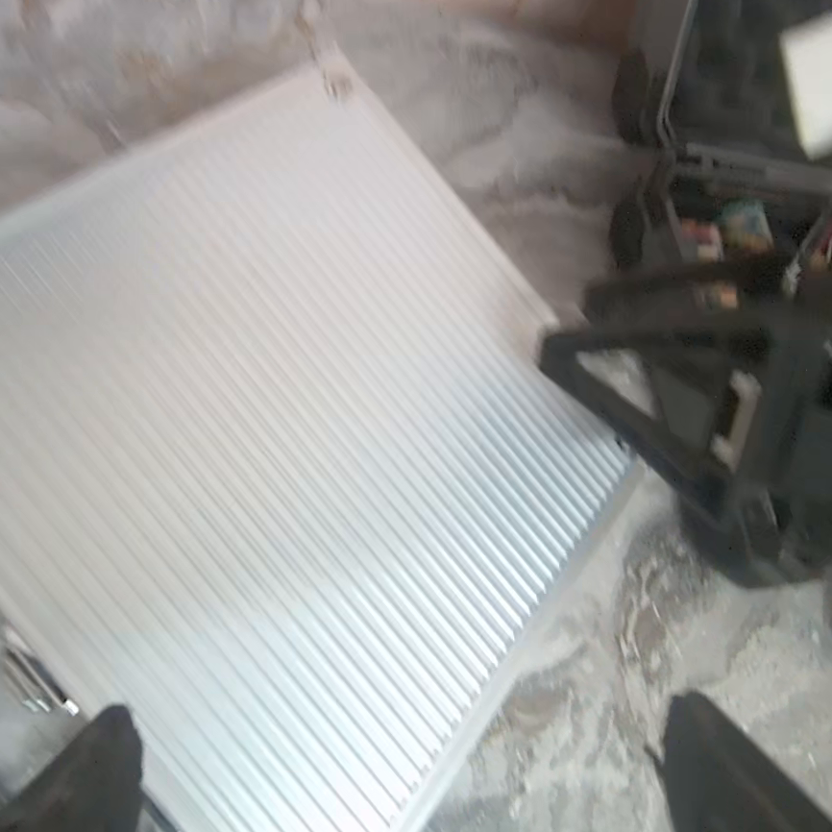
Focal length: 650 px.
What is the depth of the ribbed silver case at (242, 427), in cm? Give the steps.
Actual size ≈ 20.1 cm
Opposite edges: (49, 193), (486, 722)
Size in the image = √((486 − 49)² + (722 − 193)²) = 686 px
Depth = focal length × actual size ÷ size in the image = 650 × 20.1 ÷ 686 = 19.0 cm
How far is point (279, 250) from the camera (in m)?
0.223
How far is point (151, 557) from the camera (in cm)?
17.5
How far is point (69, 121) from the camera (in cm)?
27.3
